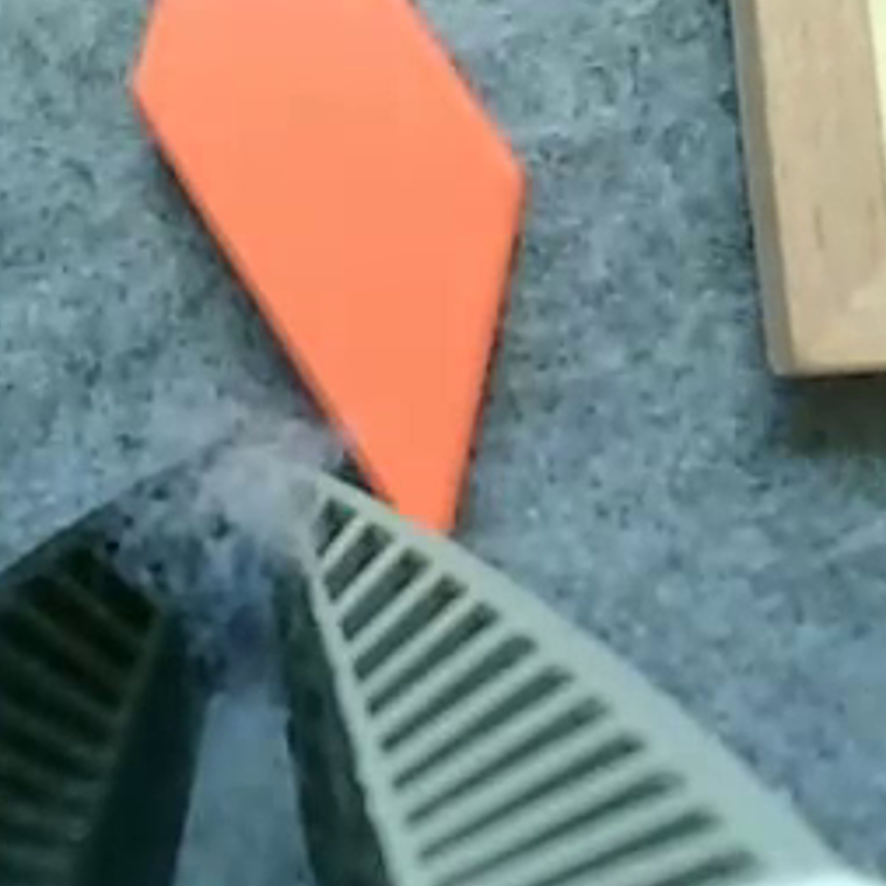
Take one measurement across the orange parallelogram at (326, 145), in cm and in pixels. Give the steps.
True size ≈ 2.4 cm
Endpoints: (208, 219), (455, 66)
Size in pixels = √((455 − 208)² + (219 − 66)²) = 291 px
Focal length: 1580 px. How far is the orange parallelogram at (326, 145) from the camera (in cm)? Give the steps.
Depth = focal length × true size / size in pixels = 1580 × 2.4 / 291 = 13.0 cm
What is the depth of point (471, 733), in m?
0.094
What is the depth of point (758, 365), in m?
0.136
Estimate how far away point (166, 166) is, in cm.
14.2
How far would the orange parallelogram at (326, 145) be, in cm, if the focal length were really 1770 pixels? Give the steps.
Depth = focal length × true size / size in pixels = 1770 × 2.4 / 291 = 14.6 cm
